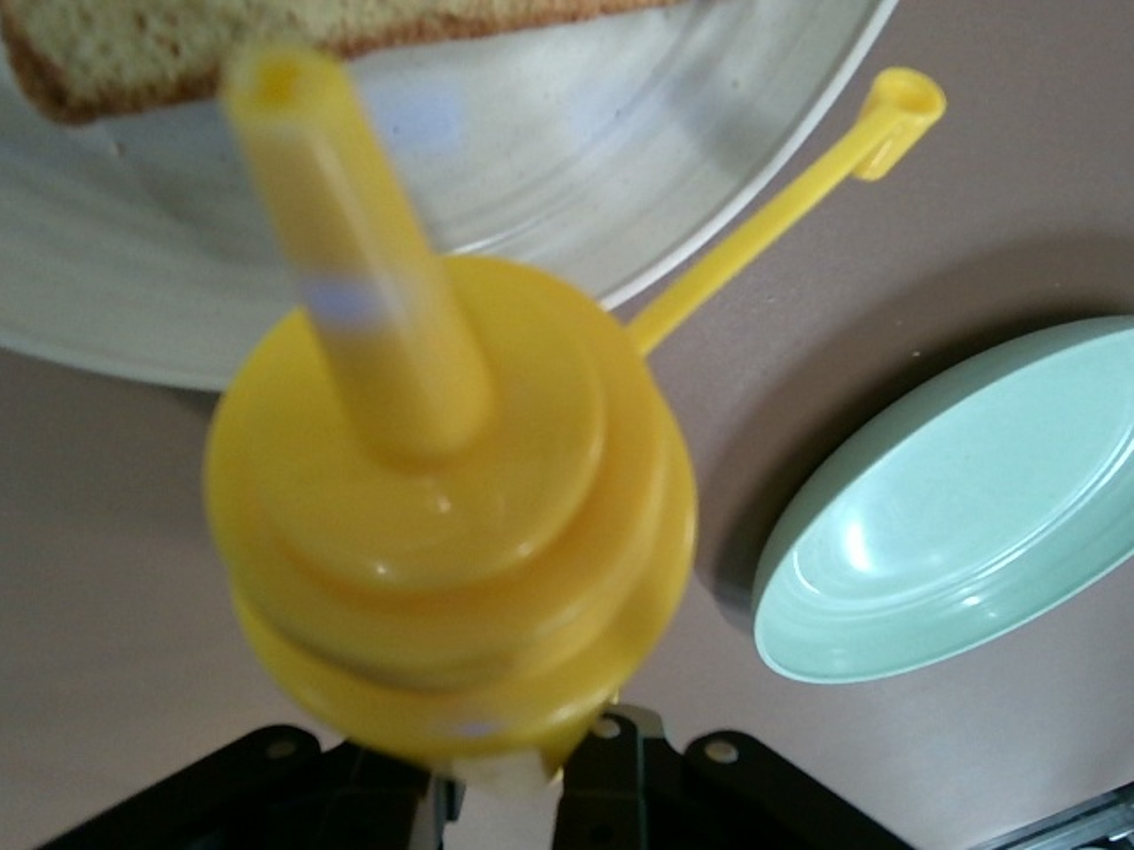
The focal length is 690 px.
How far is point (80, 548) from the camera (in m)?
0.181
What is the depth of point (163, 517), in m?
0.182
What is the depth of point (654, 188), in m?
0.137
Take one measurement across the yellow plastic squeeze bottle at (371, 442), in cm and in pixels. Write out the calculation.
Actual size ≈ 6.2 cm
Opposite edges: (233, 592), (531, 270)
Size in the image = √((531 - 233)² + (592 - 270)²) = 439 px
